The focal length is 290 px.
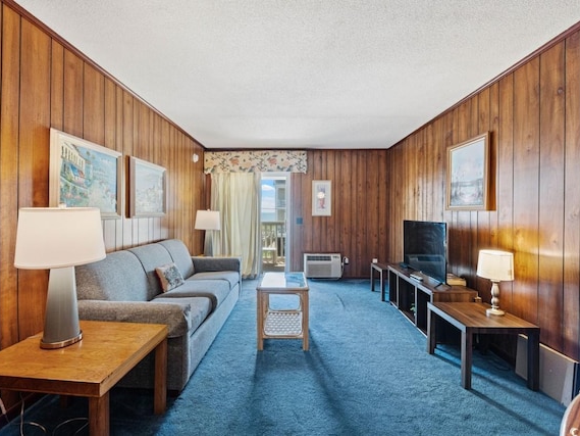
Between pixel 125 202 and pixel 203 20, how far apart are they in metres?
1.86

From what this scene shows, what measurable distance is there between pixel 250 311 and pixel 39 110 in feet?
9.10

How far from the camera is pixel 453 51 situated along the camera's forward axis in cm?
210

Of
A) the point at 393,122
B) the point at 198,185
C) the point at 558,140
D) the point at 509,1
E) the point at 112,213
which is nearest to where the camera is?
the point at 509,1

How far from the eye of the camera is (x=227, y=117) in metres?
3.50

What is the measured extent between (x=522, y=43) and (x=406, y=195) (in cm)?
272

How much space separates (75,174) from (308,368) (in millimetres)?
2309

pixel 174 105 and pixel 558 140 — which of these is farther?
pixel 174 105

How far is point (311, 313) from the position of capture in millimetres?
3462

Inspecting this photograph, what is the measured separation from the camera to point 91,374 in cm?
118

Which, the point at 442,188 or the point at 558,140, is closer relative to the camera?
the point at 558,140

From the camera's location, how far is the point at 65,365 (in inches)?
49.2

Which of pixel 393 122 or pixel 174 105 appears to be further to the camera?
pixel 393 122

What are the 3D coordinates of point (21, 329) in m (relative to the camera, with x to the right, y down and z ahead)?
(-1.64, 0.68, 1.67)

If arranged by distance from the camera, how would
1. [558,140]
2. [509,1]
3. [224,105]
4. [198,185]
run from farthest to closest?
1. [198,185]
2. [224,105]
3. [558,140]
4. [509,1]

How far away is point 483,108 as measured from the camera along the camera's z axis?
2.73 meters

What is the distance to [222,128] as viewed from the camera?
3936 millimetres

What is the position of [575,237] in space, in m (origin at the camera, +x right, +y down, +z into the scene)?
(1.79, 0.12, 1.87)

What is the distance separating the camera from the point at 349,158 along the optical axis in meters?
5.34

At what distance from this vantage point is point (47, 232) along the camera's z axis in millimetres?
1291

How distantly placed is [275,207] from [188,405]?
4.18 meters

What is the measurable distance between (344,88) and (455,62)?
2.90ft

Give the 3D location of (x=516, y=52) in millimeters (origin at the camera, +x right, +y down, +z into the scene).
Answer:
(1635, -1198, 2135)
